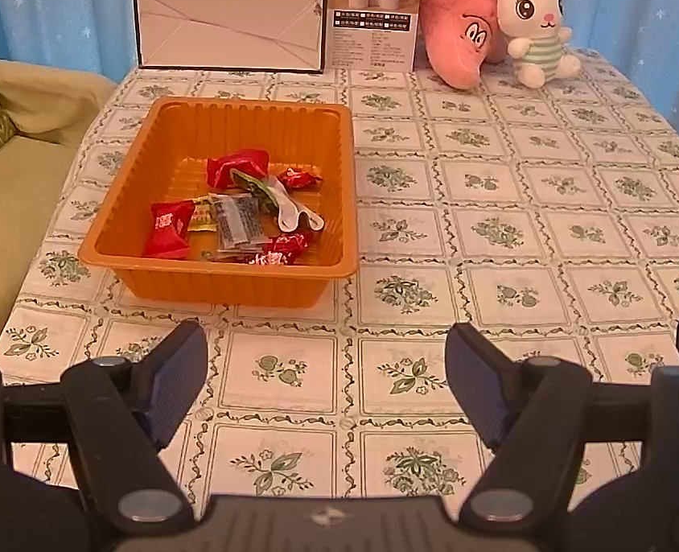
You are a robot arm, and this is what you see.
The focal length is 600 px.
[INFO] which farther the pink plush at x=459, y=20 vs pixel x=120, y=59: pixel x=120, y=59
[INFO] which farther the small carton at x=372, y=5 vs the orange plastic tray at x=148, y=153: the small carton
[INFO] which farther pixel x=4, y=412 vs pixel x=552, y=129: pixel x=552, y=129
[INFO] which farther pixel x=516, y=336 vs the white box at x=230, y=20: the white box at x=230, y=20
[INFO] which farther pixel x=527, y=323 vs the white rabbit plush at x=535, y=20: the white rabbit plush at x=535, y=20
